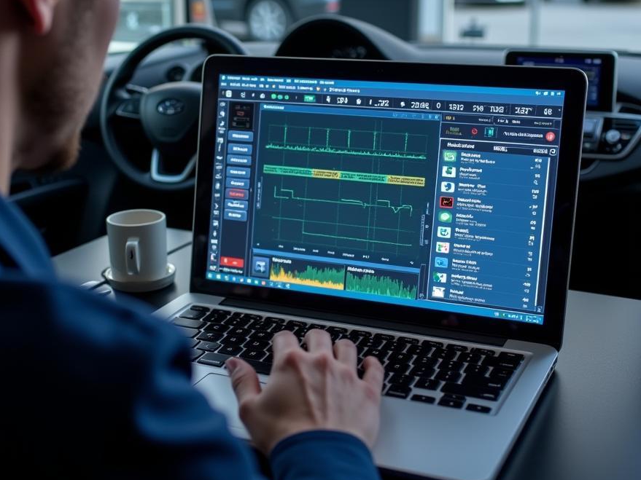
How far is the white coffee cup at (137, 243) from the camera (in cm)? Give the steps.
Edges: (137, 209), (137, 286)
Physical span ≈ 12.0 cm
Apparent span = 286 − 209 = 77 px
Focal length ≈ 860 px
Depth = focal length × physical span / apparent span = 860 × 12.0 / 77 = 134.0 cm
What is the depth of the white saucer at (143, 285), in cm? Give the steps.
Edges: (104, 281), (175, 277)
Physical span ≈ 11.0 cm
Apparent span = √((175 − 104)² + (281 − 277)²) = 71 px
Depth = focal length × physical span / apparent span = 860 × 11.0 / 71 = 133.2 cm
